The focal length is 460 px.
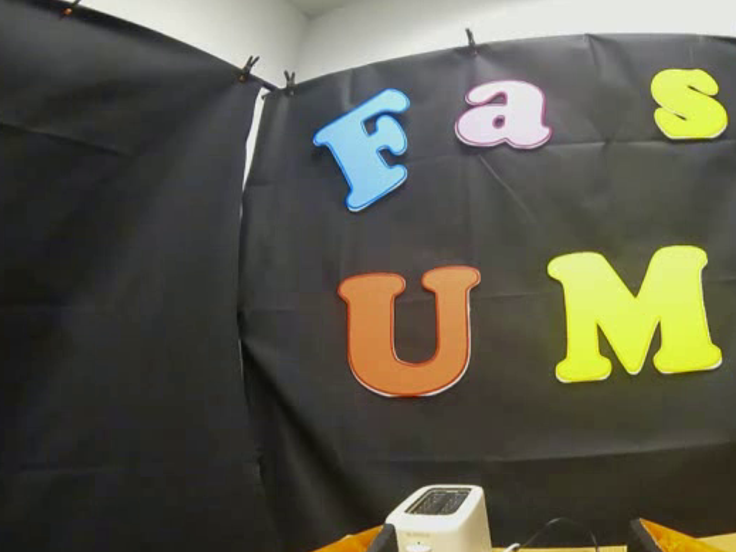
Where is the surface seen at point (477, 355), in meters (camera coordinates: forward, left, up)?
(0.866, -0.214, -0.179)

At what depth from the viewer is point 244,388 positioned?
1.00 m

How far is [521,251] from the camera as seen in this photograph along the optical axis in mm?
883

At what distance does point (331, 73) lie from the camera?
48.40 inches

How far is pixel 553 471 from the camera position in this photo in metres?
0.73

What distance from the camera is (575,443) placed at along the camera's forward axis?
73.5cm

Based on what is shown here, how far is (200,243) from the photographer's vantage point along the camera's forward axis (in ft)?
3.29

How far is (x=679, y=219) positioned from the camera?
2.512ft

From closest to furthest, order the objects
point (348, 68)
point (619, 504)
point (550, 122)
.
point (619, 504) < point (550, 122) < point (348, 68)

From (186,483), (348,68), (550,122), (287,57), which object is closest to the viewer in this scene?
(186,483)

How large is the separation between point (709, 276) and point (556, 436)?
0.49 metres

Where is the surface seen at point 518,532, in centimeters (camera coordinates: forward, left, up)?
(71.9, -26.0, -57.1)

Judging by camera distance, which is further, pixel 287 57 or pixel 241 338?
pixel 287 57

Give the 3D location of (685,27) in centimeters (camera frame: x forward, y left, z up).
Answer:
(104.5, -93.8, 103.1)

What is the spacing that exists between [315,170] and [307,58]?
1.31 m

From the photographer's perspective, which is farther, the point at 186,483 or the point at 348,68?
the point at 348,68

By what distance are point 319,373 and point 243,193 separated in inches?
22.56

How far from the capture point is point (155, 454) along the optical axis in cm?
76.9

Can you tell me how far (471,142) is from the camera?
0.99 metres

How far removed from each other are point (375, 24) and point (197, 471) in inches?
84.16

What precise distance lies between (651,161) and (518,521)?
36.04 inches

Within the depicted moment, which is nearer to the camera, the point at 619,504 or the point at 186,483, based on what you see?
the point at 619,504

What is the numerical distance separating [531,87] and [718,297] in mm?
711
